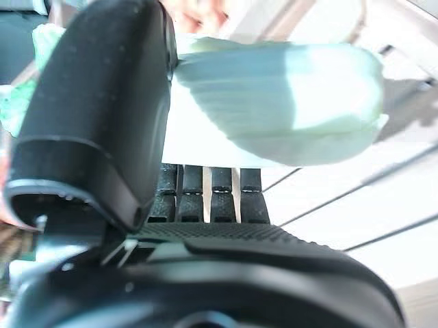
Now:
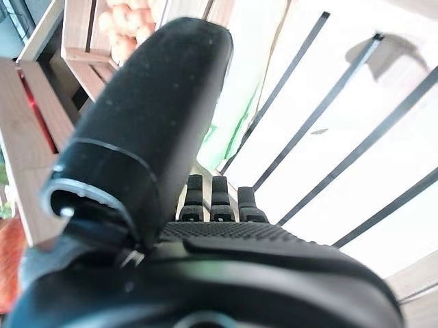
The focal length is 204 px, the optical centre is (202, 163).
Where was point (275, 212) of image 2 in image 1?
[285, 210]
